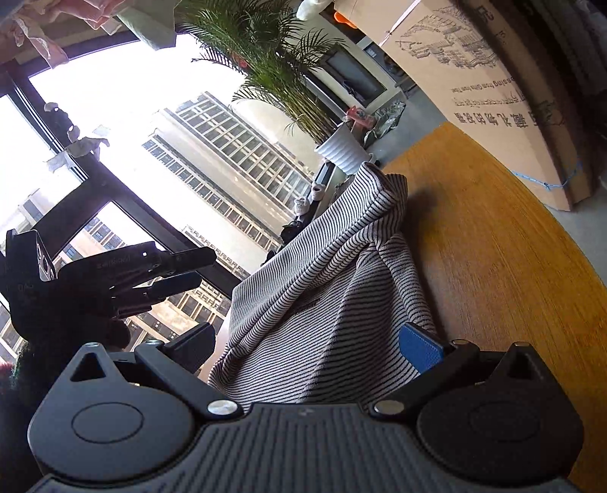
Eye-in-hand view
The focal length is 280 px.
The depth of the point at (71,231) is 809 mm.
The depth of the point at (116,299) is 172 mm.
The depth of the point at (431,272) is 195 mm.
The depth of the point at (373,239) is 235 mm.
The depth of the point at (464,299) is 155 mm.
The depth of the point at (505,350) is 111 mm.
